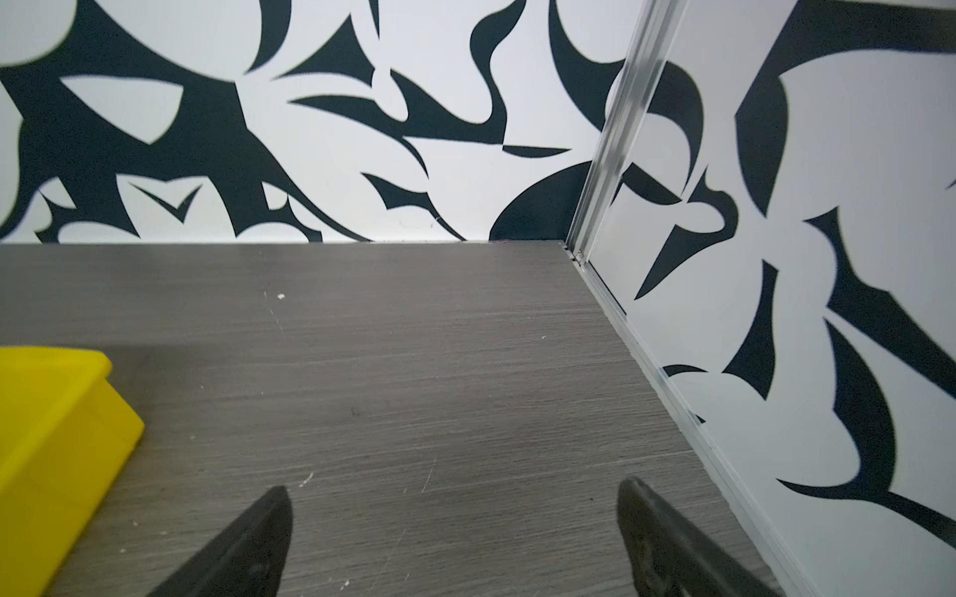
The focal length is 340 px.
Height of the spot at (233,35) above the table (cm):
22.3
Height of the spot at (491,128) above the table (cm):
15.2
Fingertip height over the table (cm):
16.9
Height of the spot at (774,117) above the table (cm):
22.3
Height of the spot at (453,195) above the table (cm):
6.3
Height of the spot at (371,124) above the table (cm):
14.8
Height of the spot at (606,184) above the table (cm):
9.7
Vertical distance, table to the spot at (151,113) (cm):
14.6
